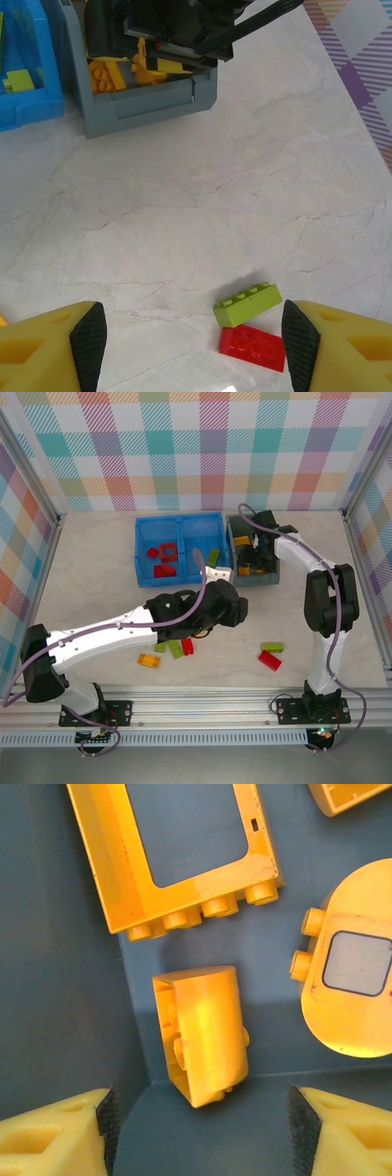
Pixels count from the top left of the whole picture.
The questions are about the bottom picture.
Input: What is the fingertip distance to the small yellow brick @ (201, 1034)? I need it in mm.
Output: Approx. 30 mm.
